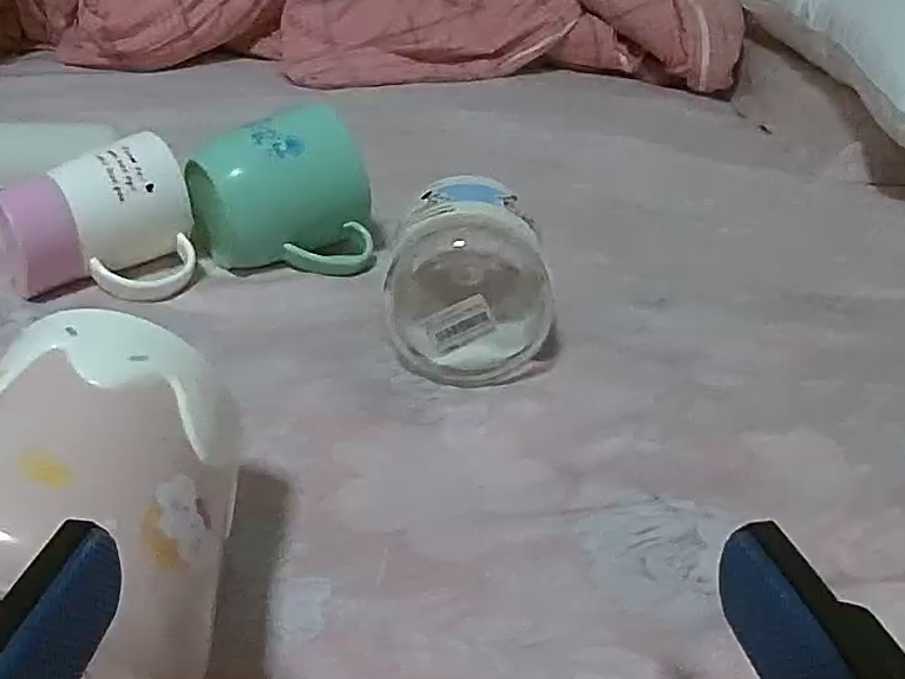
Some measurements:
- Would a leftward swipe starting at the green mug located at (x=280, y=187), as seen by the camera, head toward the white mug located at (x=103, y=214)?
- Yes
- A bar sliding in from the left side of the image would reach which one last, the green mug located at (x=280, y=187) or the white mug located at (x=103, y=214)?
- The green mug
